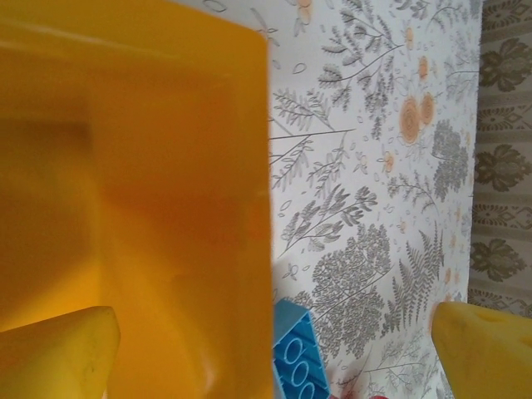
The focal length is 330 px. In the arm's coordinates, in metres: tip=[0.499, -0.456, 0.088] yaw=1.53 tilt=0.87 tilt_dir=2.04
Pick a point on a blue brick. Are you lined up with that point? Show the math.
Blue brick: pixel (300, 377)
Going straight down, the gripper lands at: (172, 277)
Gap right in the picture ≈ 0.061 m
Gap up in the picture ≈ -0.064 m
Picture right, in the arm's axes = (cos(yaw), sin(yaw)) = (cos(1.53), sin(1.53)) = (0.041, 0.999)
Picture up, in the arm's axes = (-sin(yaw), cos(yaw)) = (-0.999, 0.041)
Move = gap right · picture right + gap up · picture up = 0.061 · (0.041, 0.999) + (-0.064) · (-0.999, 0.041) = (0.066, 0.058) m
Goal = tip + move = (0.499, -0.456) + (0.066, 0.058) = (0.565, -0.398) m
Distance to move = √(0.066² + 0.058²) = 0.088 m
Lined up (within 0.02 m)? 0.088 ≥ 0.02, so no
